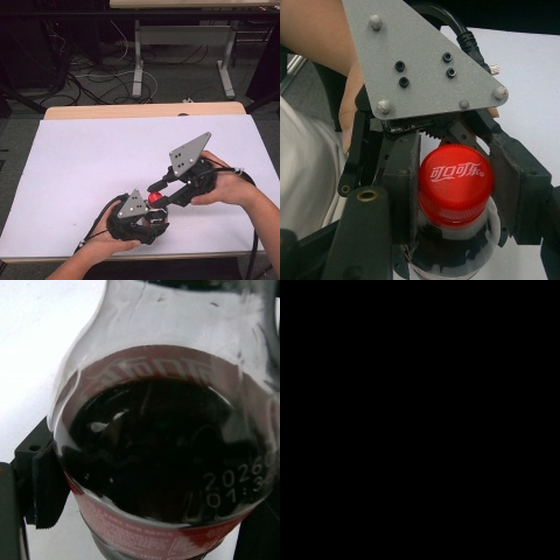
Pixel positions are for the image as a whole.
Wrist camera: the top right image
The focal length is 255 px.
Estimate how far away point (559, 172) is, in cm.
31.5
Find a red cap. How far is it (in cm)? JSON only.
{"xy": [455, 183], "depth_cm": 9.4}
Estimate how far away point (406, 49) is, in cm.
13.0
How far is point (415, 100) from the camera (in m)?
0.134
